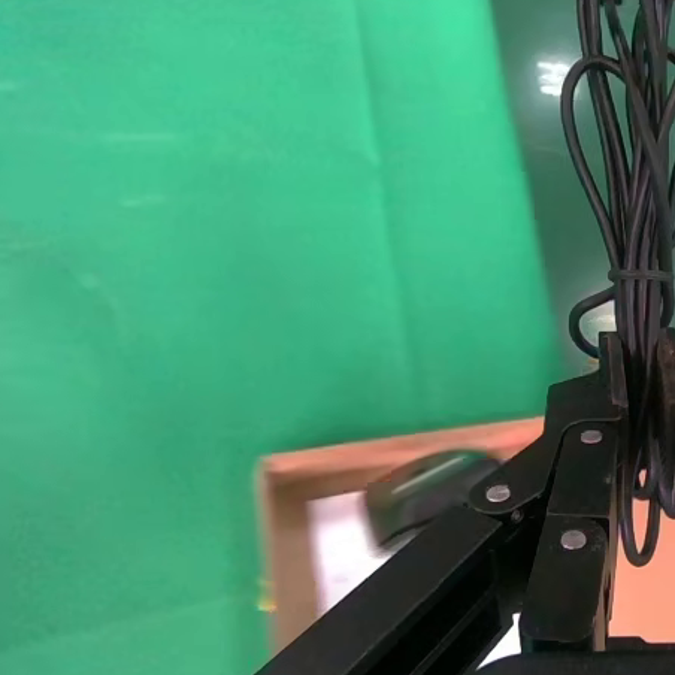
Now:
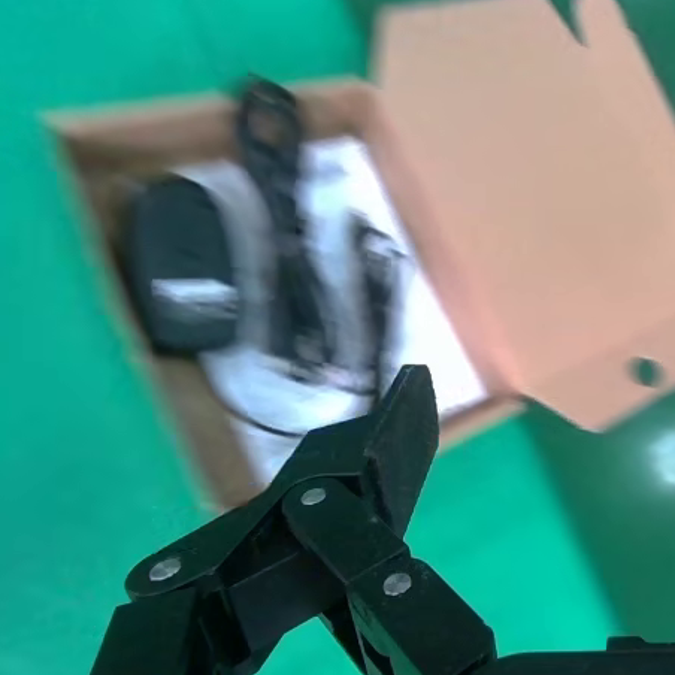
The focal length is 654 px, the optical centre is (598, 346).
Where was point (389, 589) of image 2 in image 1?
on the gripper
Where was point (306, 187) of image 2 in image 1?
hidden
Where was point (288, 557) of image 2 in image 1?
on the gripper
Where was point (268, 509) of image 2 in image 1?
on the gripper
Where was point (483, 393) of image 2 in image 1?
out of view
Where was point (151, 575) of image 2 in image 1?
on the gripper
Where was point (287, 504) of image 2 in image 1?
on the gripper
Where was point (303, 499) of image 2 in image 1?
on the gripper
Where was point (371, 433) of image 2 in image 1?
on the gripper
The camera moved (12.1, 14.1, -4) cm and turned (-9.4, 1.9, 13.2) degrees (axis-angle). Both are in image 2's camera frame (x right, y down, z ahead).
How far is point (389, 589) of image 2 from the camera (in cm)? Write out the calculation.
Same point in image 1: it moves with the camera, so can't triangulate
Depth by eye ≈ 8.1 cm
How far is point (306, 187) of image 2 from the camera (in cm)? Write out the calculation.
Same point in image 1: hidden, so can't triangulate
Depth by eye ≈ 45.2 cm
